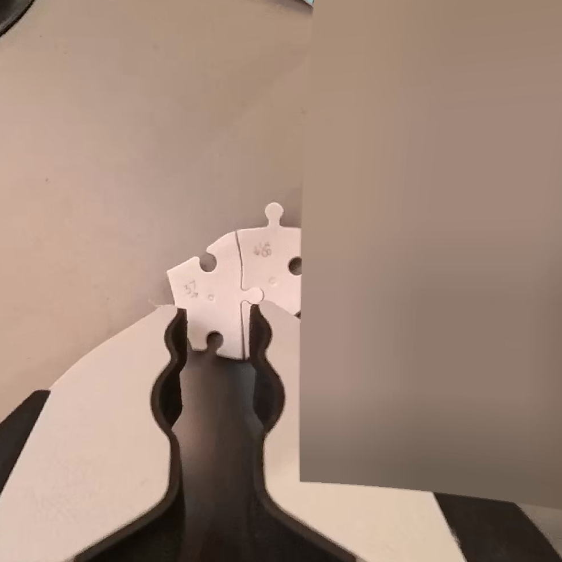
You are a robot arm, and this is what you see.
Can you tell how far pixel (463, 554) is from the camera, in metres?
roughly 0.063 metres

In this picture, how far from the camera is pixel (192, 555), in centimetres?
roughly 12.7 centimetres

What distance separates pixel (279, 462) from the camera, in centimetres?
roughly 7.4 centimetres

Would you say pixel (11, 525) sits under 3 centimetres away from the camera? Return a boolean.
false

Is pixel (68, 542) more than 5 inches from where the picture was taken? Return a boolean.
false

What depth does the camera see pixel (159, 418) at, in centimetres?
roughly 8.2 centimetres

